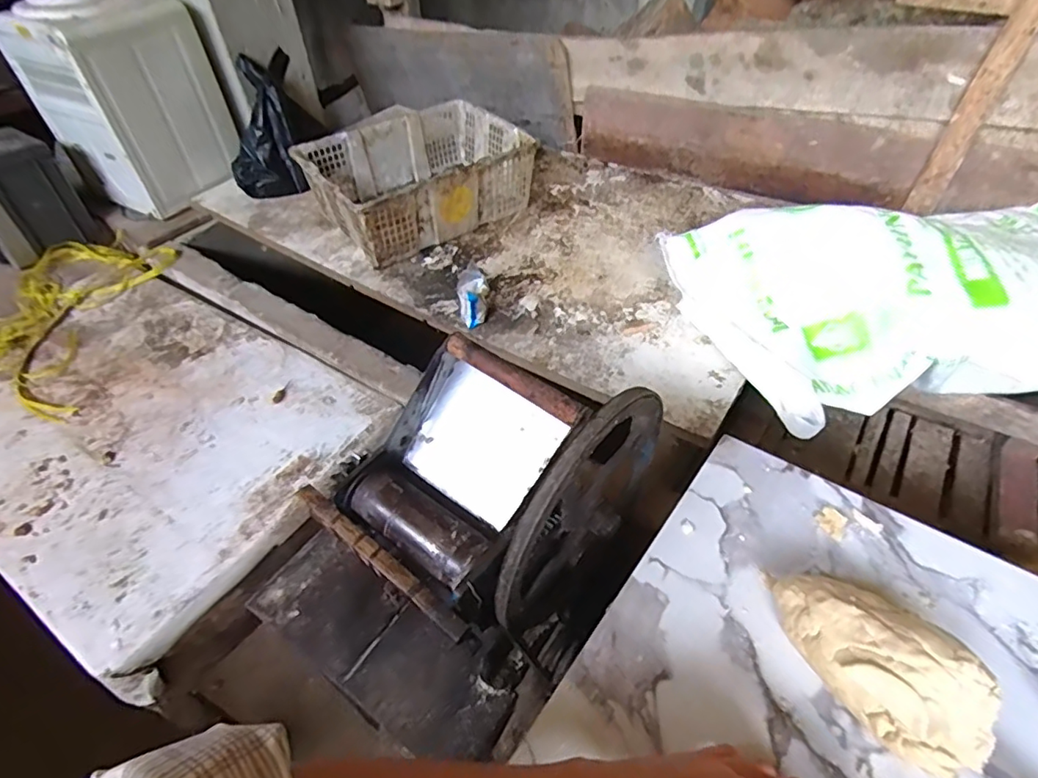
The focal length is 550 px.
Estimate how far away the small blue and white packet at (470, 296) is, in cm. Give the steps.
Edges: (469, 264), (477, 326)
True span: about 12.3 cm
Apparent span = sqrt((477 - 469)^2 + (326 - 264)^2) = 63 px
Depth = focal length * true span / apparent span = 550 * 12.3 / 63 = 107.4 cm
